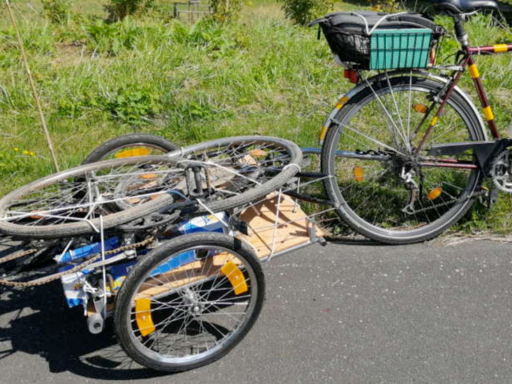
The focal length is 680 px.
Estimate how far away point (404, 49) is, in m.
3.746
